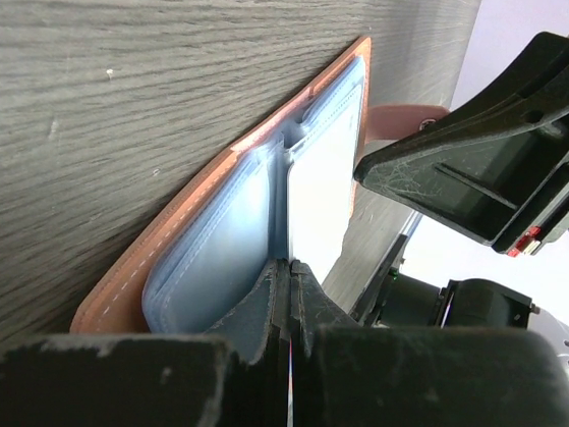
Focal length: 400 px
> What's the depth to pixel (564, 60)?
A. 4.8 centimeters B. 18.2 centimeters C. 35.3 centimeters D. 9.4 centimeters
B
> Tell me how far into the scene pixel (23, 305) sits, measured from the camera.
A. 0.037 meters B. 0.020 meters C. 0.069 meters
C
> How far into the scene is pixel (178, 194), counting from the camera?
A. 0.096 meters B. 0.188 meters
A
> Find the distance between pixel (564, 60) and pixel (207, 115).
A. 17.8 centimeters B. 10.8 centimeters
A
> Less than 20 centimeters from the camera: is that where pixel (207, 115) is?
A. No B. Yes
B
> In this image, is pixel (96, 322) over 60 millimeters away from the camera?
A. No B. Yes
B
